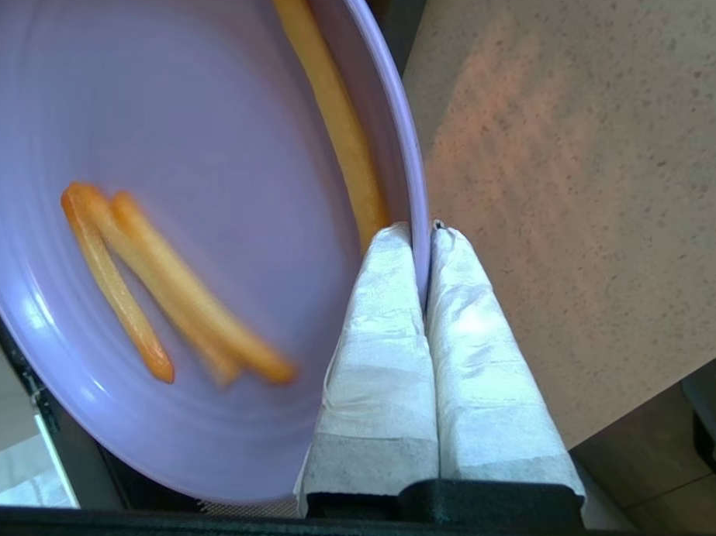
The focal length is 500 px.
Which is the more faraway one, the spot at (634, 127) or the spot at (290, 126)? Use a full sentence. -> Seen from the camera, of the spot at (634, 127) and the spot at (290, 126) the further one is the spot at (634, 127).
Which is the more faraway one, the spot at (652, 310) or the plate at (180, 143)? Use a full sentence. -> Seen from the camera, of the spot at (652, 310) and the plate at (180, 143) the further one is the spot at (652, 310).
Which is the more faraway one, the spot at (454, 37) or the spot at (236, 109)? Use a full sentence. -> Seen from the camera, of the spot at (454, 37) and the spot at (236, 109) the further one is the spot at (454, 37).
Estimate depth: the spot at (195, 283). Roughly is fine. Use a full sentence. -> Along the camera's viewing axis, the spot at (195, 283) is 192 millimeters out.
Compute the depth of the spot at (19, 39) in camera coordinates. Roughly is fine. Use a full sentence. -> The range from the camera to the spot at (19, 39) is 174 millimeters.
